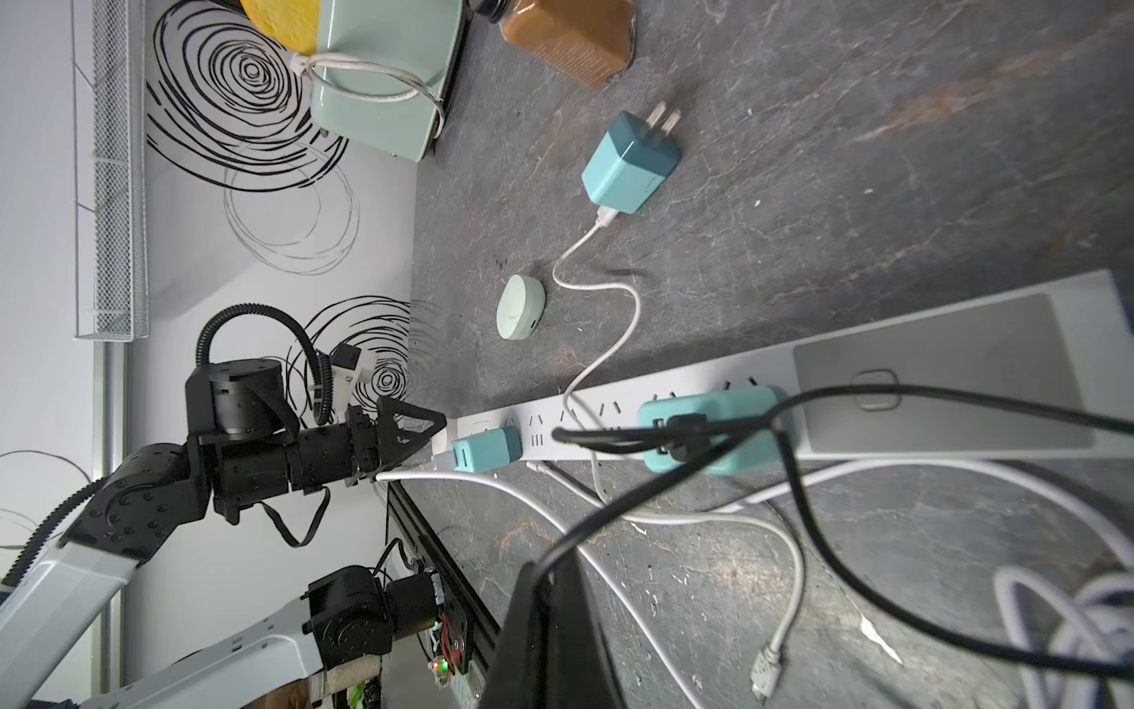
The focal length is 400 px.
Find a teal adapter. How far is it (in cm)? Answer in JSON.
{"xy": [635, 158], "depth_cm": 22.8}
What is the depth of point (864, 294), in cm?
16.6
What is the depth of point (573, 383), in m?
0.305
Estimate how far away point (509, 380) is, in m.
0.391
